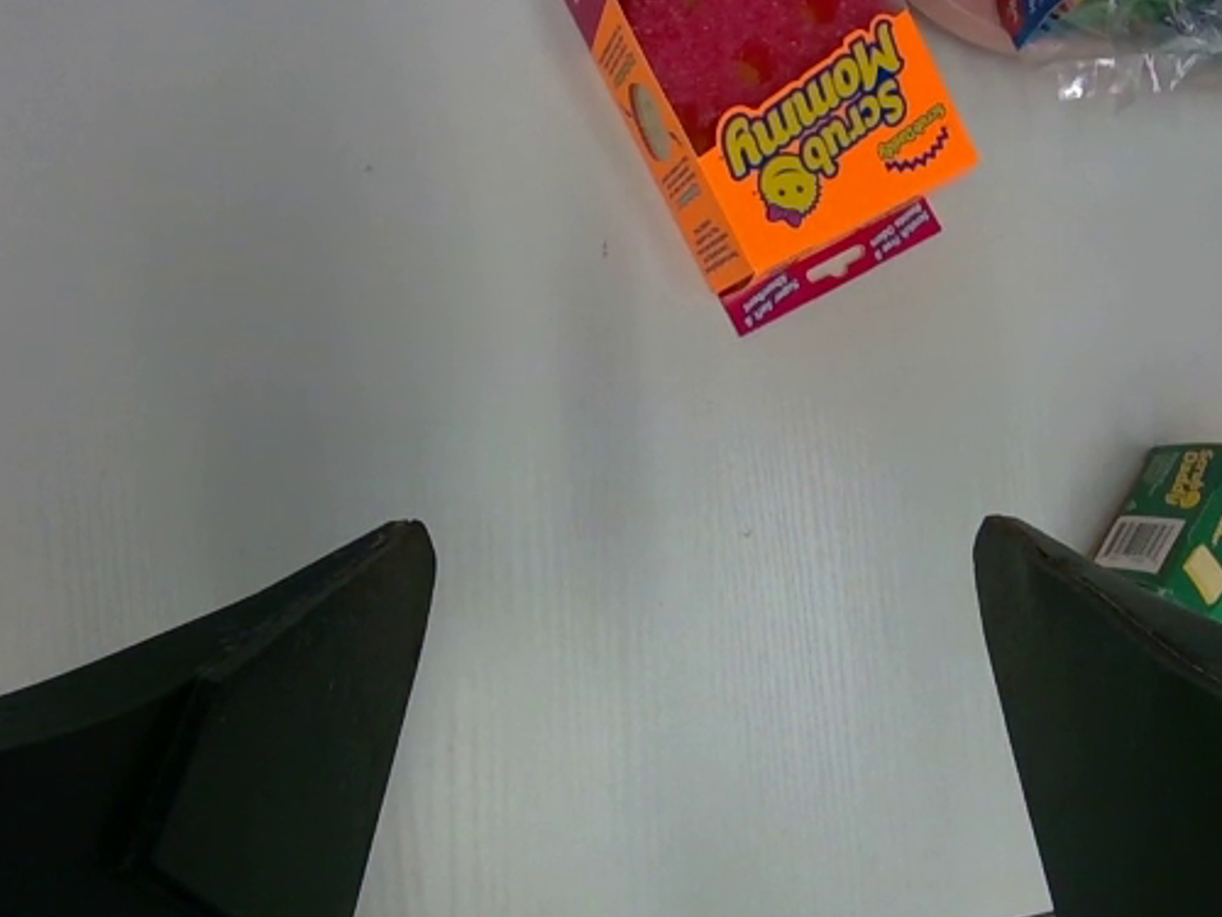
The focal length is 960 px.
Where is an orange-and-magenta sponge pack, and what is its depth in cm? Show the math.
Location: (744, 18)
Endpoints: (636, 137), (903, 4)
Apparent size = √((903 − 636)² + (137 − 4)²) = 298 px
True size ≈ 10.9 cm
Depth = focal length × true size ÷ apparent size = 960 × 10.9 ÷ 298 = 35.1 cm
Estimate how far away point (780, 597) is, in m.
0.362
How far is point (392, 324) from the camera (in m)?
0.325
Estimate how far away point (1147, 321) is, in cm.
42.1
